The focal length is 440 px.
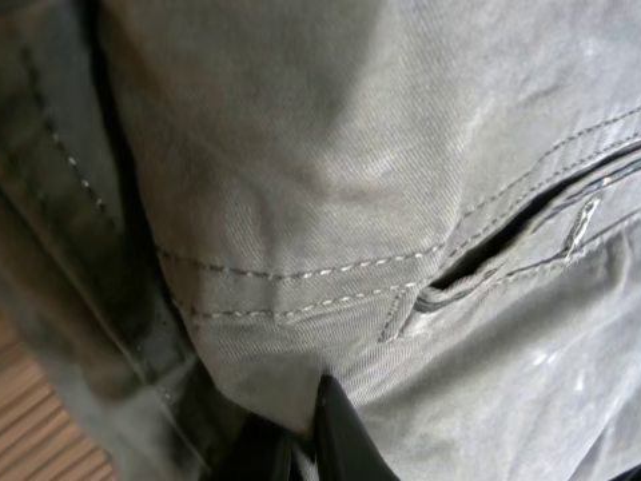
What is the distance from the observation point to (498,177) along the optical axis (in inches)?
5.51

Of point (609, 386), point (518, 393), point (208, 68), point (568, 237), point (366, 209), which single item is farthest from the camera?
point (609, 386)

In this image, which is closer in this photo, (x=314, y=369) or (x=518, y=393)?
(x=314, y=369)

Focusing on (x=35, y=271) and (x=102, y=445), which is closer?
(x=35, y=271)

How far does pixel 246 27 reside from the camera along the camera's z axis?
0.266 feet

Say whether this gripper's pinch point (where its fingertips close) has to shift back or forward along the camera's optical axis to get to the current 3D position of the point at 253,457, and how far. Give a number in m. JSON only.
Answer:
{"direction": "back", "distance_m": 0.036}

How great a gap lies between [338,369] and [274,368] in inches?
1.07

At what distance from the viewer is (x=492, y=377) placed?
0.581ft

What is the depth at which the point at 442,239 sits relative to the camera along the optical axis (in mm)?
128

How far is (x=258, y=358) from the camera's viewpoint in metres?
0.10

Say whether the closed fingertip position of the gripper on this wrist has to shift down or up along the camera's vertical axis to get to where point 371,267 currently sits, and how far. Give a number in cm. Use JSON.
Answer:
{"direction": "up", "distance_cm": 2.7}

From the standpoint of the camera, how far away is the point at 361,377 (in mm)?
138

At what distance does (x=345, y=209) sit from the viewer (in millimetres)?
103

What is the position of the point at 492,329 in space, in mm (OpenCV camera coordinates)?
(67, 35, 171)

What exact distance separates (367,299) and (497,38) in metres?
0.08

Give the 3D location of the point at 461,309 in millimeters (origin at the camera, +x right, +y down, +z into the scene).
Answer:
(49, 24, 154)

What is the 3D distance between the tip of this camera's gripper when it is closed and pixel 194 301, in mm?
32

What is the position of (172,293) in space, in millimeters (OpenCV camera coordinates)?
(-34, 12, 98)

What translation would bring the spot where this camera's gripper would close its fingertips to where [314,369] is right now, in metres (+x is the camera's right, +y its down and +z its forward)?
(0.002, 0.001, 0.023)

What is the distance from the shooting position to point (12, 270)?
0.08 m

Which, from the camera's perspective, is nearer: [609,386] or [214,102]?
[214,102]

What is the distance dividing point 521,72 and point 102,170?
0.12 meters

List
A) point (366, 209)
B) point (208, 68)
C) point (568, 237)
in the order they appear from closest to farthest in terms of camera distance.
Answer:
point (208, 68)
point (366, 209)
point (568, 237)

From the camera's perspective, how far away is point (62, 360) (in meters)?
0.09

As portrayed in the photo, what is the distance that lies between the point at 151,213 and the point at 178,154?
0.048 ft

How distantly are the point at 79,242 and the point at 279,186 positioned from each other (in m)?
0.04

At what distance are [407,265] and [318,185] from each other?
0.04 m
